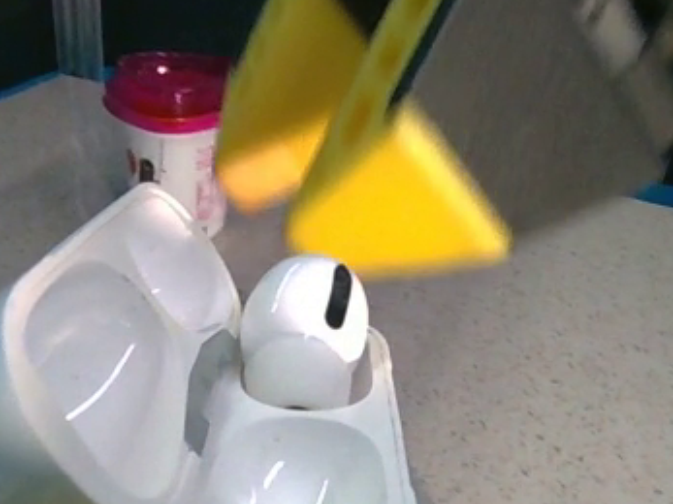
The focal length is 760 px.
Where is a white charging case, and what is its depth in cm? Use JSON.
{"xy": [97, 419], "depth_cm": 5.7}
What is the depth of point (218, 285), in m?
0.090
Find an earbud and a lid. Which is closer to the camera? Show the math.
Earbud: at (305, 313), depth: about 8.2 cm
Lid: at (68, 448), depth: about 5.0 cm
Comparison: 5.0 < 8.2
Closer to the camera: lid
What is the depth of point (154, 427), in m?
0.063
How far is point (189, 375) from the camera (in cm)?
7.4
